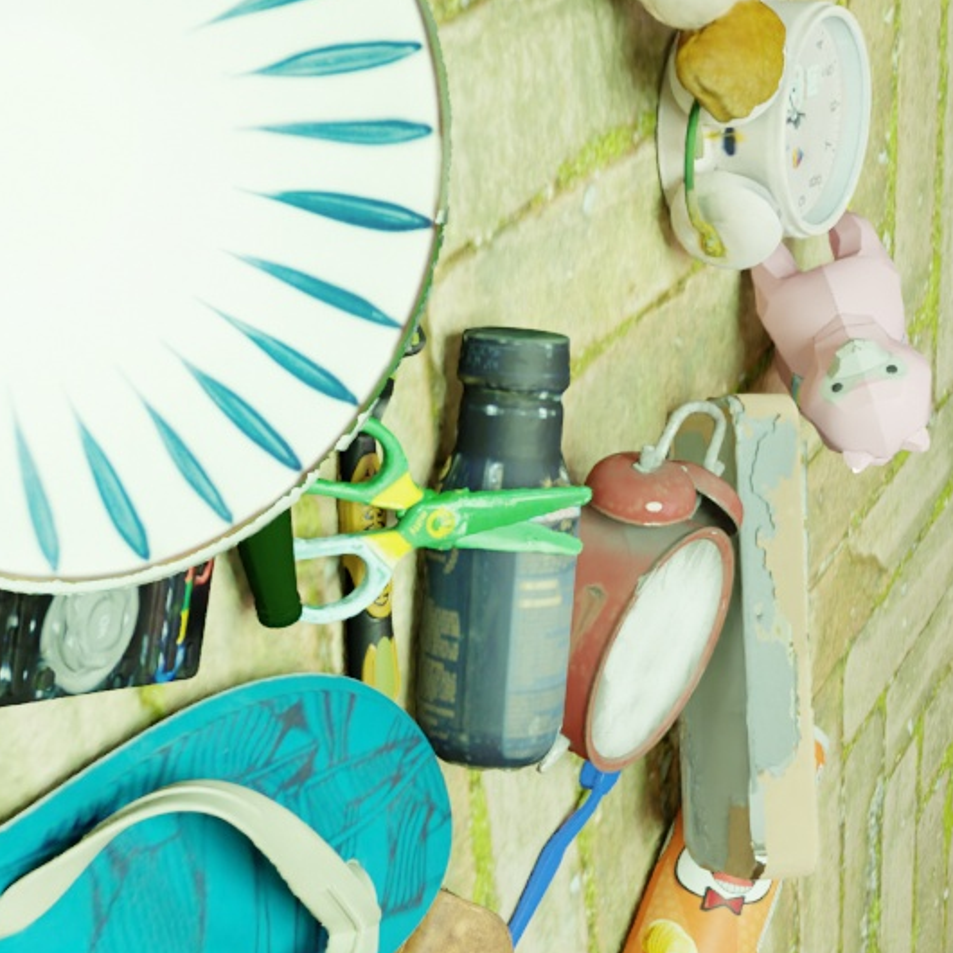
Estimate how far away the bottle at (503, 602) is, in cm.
60.6
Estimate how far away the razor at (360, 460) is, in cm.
56.2
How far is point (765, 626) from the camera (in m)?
0.725
